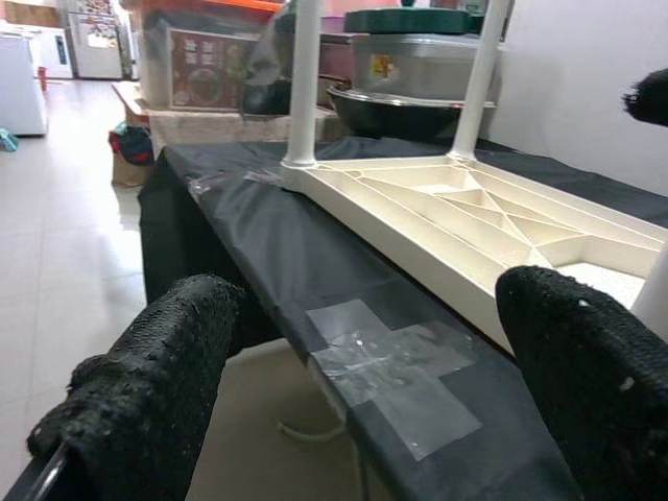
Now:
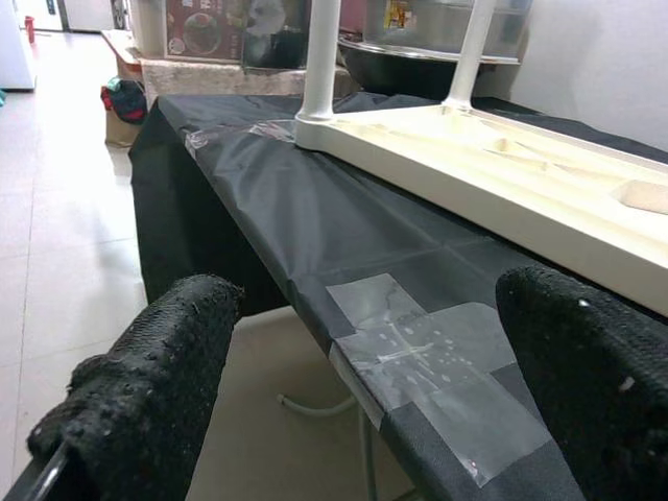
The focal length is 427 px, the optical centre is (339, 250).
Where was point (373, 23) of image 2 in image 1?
[360, 74]
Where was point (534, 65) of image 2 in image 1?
[508, 108]
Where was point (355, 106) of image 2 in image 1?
[342, 151]
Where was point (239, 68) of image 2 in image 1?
[238, 115]
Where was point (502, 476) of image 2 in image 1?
[437, 453]
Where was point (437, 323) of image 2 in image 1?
[398, 338]
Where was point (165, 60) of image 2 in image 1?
[170, 110]
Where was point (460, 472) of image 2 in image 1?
[403, 450]
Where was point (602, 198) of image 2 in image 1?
[552, 231]
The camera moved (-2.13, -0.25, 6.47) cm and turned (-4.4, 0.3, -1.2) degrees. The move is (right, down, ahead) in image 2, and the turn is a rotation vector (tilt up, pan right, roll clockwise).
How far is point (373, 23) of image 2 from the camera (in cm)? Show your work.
In image 1: (360, 74)
Lens distortion: small
Without the rotation = (360, 74) rotated by (4.4, -0.3, 1.2) degrees = (363, 35)
Disparity in y = 35 - 23 = 12 px
Pixels from centre = 35 - 250 = -215 px
Depth = (focal length * move down - pixels from centre * move ahead) / disparity = (427 * (-0.25) - (-215) * 6.47) / 12 = (-106.75 - (-1391.05)) / 12 = 1284.3 / 12 = 107.0 cm
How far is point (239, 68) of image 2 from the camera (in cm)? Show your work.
In image 1: (238, 115)
Lens distortion: small
Without the rotation = (238, 115) rotated by (4.4, -0.3, 1.2) degrees = (236, 76)
Disparity in y = 76 - 68 = 8 px, too small to triangulate
Depth by eye: about 110.3 cm
